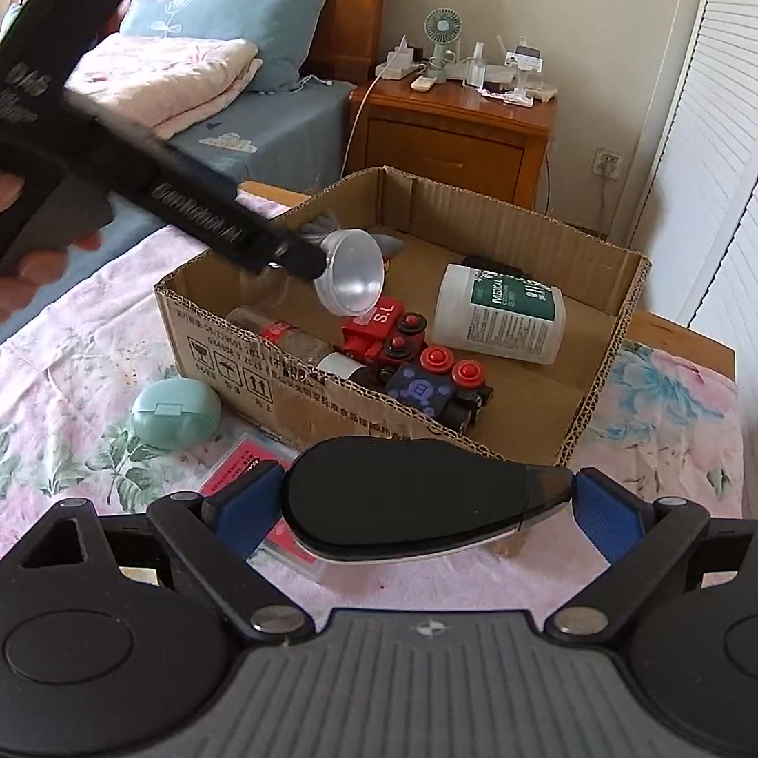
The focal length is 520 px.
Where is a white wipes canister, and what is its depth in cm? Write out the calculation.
Location: (504, 314)
Endpoints: (436, 301), (563, 332)
Size in the image = sqrt((563 - 436)^2 + (332 - 301)^2) = 131 px
Physical size ≈ 8.3 cm
Distance from the camera = focal length * physical size / size in the image = 520 * 8.3 / 131 = 32.9 cm
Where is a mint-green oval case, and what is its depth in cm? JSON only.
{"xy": [176, 414], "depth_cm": 27.9}
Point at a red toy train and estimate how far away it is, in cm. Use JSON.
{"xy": [393, 342], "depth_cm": 30.9}
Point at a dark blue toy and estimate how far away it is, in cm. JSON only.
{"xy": [428, 393], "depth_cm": 28.5}
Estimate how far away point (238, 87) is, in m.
1.006
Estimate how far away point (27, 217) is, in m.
0.142
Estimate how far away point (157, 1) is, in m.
1.095
